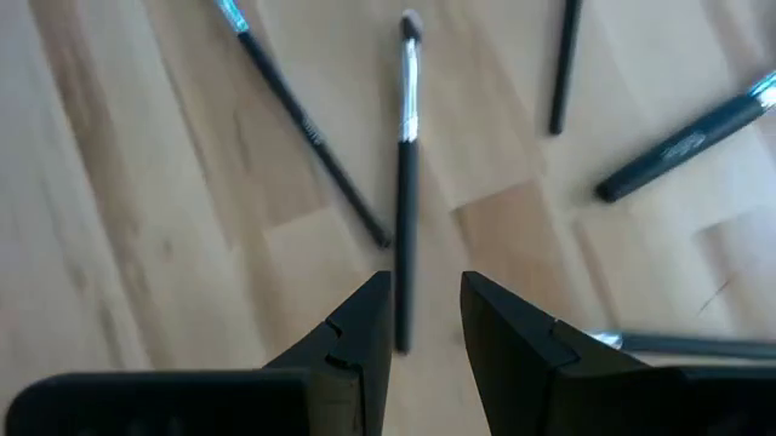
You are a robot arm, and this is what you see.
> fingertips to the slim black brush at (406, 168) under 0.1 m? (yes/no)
Yes
